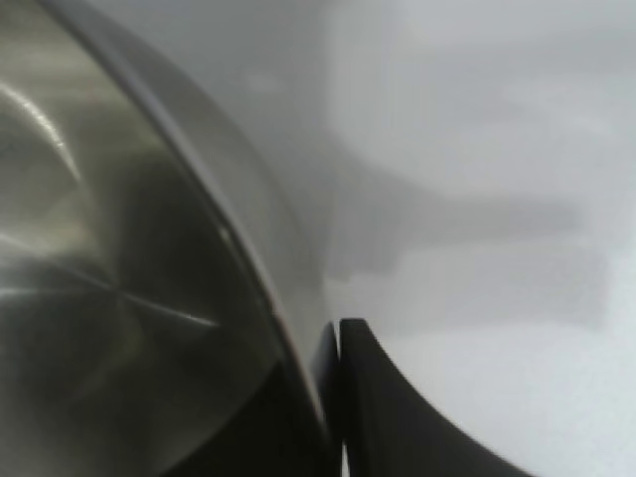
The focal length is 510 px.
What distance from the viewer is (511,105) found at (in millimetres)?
140

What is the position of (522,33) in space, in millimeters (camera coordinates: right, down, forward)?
(54, -52, 137)

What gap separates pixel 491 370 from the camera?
149 millimetres

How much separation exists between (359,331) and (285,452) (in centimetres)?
4.4

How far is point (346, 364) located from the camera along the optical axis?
0.10 metres

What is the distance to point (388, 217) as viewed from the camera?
15.1 cm

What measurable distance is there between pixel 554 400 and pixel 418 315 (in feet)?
0.14

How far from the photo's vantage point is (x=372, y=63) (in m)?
0.15

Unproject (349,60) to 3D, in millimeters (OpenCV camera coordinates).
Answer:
(8, -49, 149)

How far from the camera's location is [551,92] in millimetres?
137

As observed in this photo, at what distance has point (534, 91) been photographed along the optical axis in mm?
138

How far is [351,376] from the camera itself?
92 millimetres

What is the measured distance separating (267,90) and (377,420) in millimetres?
109

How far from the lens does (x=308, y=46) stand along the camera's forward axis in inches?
5.95

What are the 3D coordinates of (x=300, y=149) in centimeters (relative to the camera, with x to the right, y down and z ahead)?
(-0.6, -2.4, 15.5)

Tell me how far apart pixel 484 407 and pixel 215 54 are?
13.4 centimetres

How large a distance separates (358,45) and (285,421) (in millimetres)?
109

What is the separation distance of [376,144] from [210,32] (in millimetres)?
62
